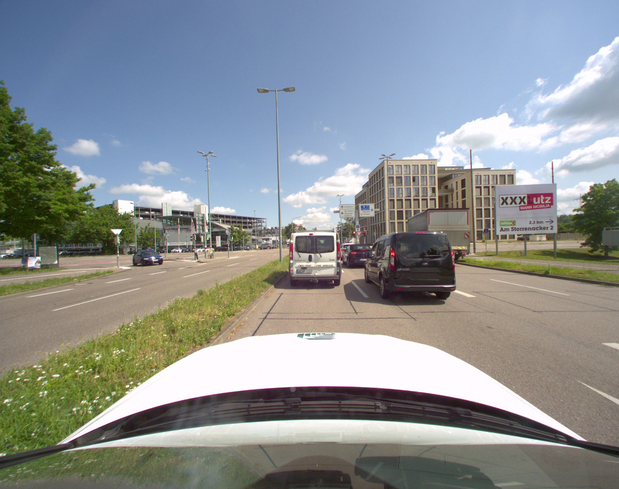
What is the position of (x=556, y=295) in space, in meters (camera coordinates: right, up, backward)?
(6.89, -1.39, -6.44)

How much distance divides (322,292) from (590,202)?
36.0 meters

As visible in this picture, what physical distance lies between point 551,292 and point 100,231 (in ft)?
241

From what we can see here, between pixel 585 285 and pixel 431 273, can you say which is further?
pixel 585 285

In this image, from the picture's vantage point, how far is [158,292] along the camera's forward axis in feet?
26.4

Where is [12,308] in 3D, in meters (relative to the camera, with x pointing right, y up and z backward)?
(-8.53, -1.82, -6.87)

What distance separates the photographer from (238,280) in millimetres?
9234

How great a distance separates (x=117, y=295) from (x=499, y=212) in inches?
1031

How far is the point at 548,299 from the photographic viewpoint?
6012 millimetres

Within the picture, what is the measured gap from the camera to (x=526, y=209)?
19.8 metres

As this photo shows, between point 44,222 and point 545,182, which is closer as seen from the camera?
point 545,182

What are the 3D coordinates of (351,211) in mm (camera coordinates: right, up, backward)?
(5643, 4353, -31580)

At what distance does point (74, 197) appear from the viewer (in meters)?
22.7

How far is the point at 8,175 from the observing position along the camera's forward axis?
1815 cm

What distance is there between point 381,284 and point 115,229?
71.7 meters

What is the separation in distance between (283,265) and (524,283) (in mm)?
10901

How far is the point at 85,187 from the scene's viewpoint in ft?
88.3

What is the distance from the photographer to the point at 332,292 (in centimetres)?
737

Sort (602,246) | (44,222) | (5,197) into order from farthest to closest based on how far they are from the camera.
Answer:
(602,246), (44,222), (5,197)

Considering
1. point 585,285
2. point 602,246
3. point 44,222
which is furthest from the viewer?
point 602,246

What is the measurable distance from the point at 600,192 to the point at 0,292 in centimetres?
4705

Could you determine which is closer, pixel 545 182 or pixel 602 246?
pixel 545 182

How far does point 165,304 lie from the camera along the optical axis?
6262 mm
